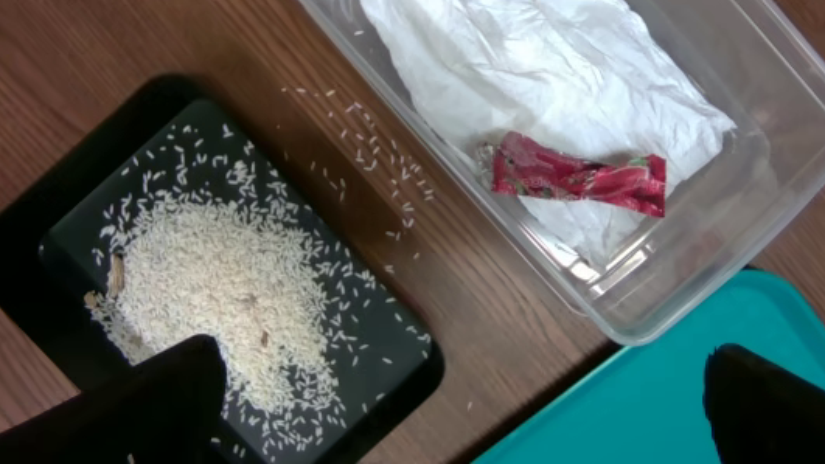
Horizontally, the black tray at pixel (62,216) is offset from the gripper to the left.
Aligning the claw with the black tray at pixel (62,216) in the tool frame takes 28.6 centimeters to the left and 10.3 centimeters down.
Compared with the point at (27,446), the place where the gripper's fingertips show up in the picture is higher.
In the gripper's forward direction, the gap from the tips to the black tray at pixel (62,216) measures 23.6 centimeters.
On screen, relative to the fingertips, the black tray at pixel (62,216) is higher.
